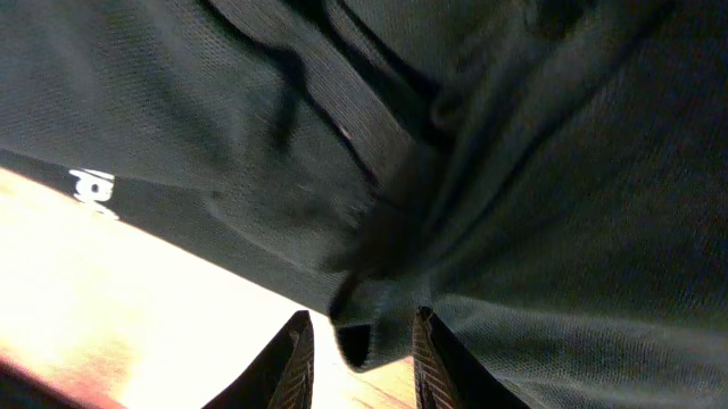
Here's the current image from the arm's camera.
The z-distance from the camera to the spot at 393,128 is 9 centimeters.
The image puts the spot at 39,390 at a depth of 20 centimeters.
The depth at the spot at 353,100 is 8 centimeters.
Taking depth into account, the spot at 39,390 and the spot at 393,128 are 24 centimeters apart.
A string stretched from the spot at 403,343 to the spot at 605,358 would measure 6 centimeters.
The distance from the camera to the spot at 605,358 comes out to 11 centimeters.
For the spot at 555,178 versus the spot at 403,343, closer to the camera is the spot at 555,178.
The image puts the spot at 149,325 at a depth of 16 centimeters.
